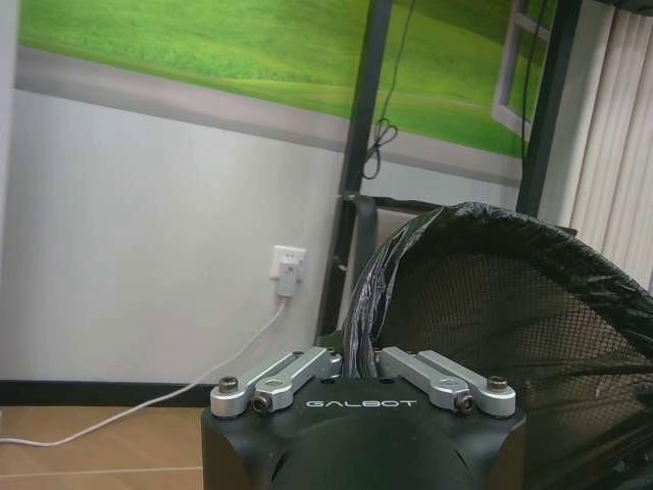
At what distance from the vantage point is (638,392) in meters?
0.24

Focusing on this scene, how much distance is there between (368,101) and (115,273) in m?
0.69

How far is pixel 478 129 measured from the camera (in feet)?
3.69

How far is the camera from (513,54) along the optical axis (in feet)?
3.68

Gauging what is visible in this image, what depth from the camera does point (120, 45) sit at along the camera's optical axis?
2.805ft

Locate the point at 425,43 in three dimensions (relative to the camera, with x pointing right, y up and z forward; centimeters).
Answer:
(25.8, 54.4, 104.5)

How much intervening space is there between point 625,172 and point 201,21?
3.861 ft

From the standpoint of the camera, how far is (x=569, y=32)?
101.8 centimetres

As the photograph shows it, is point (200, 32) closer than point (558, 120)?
Yes

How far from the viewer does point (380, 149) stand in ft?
3.45

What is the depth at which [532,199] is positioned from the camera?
1.07 m

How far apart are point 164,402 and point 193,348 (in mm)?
148

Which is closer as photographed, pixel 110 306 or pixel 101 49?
pixel 101 49

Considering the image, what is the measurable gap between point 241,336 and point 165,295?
8.31 inches

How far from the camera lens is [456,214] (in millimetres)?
251

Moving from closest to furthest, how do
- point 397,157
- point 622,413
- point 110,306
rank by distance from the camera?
point 622,413
point 110,306
point 397,157

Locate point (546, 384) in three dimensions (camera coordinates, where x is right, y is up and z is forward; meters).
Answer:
(0.145, -0.089, 0.264)
